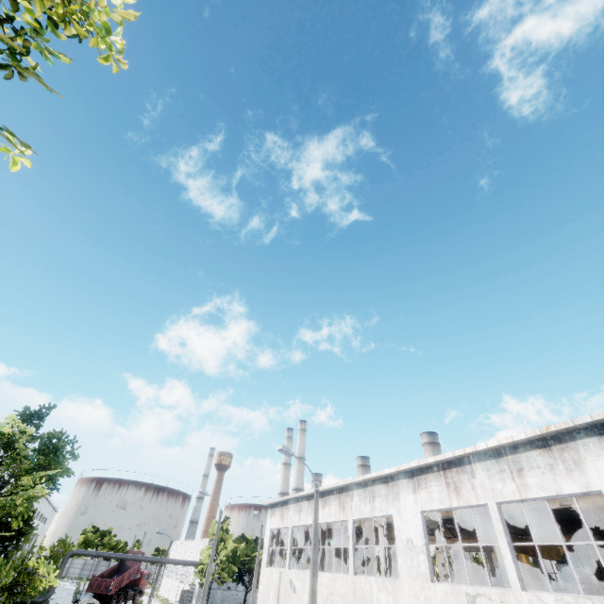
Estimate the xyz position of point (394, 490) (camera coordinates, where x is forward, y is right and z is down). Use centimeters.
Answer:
(1688, 519, 1052)

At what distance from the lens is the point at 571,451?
10.8 meters

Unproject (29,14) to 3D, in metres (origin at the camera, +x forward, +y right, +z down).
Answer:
(2.77, -2.49, -2.63)

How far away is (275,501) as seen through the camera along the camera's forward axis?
90.1ft

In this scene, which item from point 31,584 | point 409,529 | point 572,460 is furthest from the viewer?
point 409,529

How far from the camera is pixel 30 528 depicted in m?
10.3

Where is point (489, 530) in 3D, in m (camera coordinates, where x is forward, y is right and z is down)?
(14.66, 9.10, 11.11)

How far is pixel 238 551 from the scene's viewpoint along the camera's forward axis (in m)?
38.0

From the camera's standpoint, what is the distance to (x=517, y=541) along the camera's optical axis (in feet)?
50.4

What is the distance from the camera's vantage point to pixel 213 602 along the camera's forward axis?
3988 cm

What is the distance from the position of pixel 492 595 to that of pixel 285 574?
17.1 m

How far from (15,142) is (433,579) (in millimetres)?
19302

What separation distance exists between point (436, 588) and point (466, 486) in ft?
14.5

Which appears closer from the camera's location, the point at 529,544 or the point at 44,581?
the point at 44,581

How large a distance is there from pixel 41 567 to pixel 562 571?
2337cm

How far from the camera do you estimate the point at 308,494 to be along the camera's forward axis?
23.9 m

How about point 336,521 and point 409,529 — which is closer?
point 409,529

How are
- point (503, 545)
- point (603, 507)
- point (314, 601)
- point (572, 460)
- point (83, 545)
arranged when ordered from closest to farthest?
point (572, 460), point (503, 545), point (314, 601), point (603, 507), point (83, 545)

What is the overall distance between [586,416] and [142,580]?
2378 inches

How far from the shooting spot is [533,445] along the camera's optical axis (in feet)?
39.0

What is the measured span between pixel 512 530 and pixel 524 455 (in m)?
22.4

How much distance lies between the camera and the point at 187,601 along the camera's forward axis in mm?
40219

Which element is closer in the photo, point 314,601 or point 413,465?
point 314,601
